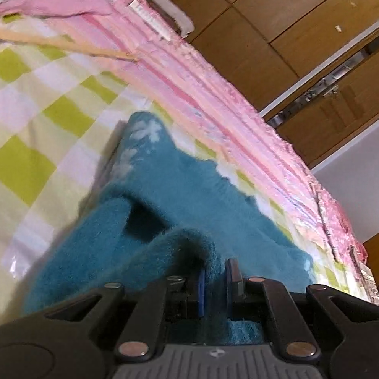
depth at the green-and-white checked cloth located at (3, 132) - 22 cm
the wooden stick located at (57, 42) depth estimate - 39 cm
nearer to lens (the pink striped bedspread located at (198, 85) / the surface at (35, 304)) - the surface at (35, 304)
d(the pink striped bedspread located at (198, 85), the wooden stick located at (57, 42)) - 49 cm
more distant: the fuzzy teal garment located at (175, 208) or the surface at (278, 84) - the surface at (278, 84)
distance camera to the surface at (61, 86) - 33 cm
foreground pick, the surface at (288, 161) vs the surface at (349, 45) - the surface at (288, 161)
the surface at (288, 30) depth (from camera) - 186 cm
